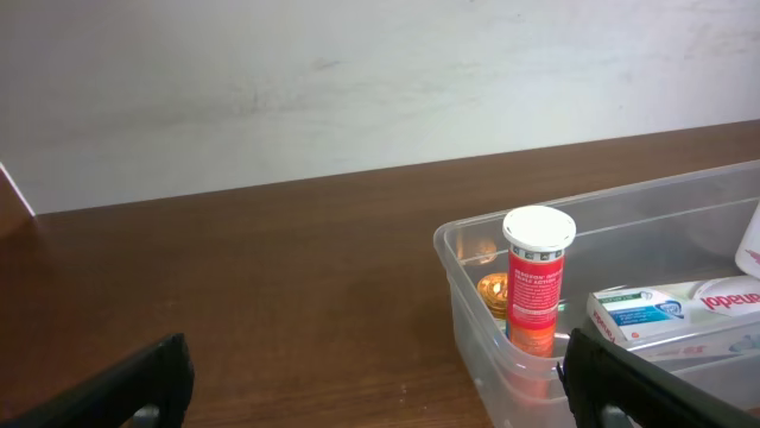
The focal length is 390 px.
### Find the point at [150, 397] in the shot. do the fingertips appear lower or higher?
higher

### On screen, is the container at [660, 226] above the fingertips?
yes

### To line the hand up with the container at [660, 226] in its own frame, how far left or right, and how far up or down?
right 23.6 centimeters / down 7.8 centimeters

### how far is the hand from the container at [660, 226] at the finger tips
32.9 centimeters

